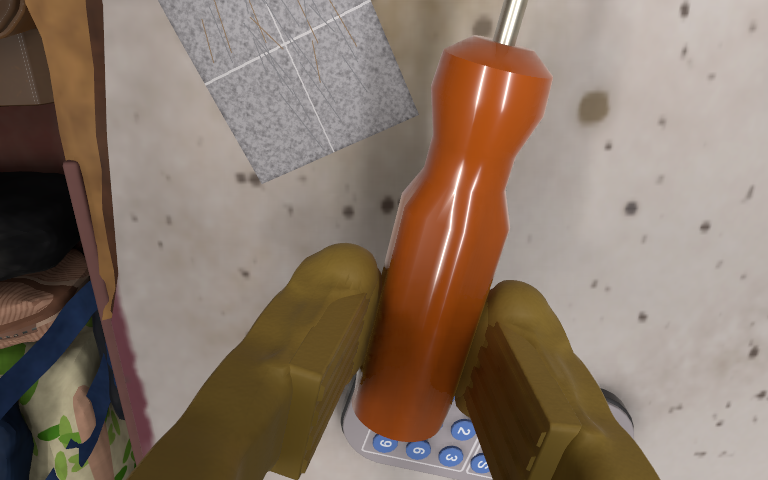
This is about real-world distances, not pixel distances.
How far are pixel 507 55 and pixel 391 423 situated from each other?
0.072 m

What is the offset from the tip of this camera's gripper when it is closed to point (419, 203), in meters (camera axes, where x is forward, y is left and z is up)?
(-0.024, 0.001, 0.024)

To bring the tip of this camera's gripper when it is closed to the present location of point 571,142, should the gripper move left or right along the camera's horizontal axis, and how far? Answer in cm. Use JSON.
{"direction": "right", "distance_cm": 3.9}

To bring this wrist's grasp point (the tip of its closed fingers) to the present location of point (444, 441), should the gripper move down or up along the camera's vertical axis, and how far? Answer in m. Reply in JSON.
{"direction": "down", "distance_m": 0.041}

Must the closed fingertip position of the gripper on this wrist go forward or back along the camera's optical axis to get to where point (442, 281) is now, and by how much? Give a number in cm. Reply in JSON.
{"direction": "back", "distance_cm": 2.3}

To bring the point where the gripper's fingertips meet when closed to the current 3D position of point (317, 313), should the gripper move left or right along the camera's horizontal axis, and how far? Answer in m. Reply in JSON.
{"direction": "left", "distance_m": 0.019}

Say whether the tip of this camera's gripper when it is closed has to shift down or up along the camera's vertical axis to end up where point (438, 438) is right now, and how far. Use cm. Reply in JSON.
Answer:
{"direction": "down", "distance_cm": 4.0}

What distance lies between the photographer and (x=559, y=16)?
14.3cm

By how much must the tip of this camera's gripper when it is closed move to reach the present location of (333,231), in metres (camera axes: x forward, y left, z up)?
(0.029, 0.020, 0.020)

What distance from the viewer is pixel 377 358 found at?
12.3 cm

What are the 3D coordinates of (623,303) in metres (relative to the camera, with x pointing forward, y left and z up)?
(0.177, -0.067, -0.018)

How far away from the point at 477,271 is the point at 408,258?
0.041 feet

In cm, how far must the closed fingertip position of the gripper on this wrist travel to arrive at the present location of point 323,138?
5.0

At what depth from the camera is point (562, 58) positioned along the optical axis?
0.482 ft

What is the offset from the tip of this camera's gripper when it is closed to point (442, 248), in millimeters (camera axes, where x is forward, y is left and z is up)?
(-24, -3, 16)

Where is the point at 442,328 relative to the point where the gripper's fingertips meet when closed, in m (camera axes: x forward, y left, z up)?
(-0.019, -0.003, 0.001)

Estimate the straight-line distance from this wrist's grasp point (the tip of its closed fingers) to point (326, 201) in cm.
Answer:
4.3

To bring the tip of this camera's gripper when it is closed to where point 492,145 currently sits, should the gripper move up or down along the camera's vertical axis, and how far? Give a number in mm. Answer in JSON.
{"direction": "up", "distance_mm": 33}

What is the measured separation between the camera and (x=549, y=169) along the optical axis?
15.9 centimetres

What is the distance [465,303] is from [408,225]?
1.8cm
